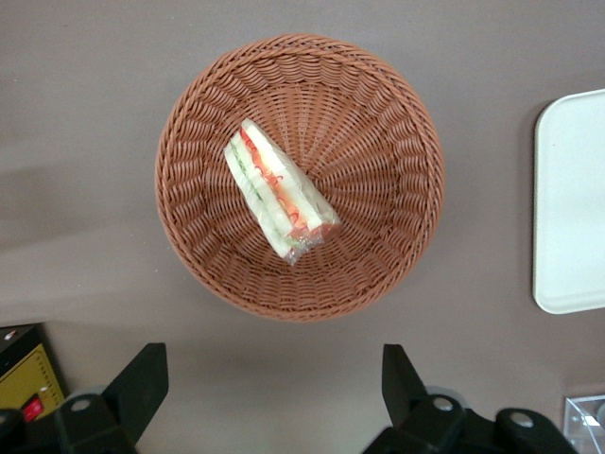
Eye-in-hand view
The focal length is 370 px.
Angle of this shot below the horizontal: 73°
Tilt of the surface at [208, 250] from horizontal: 61°
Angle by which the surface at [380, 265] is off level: 60°
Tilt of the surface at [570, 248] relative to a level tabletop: 0°
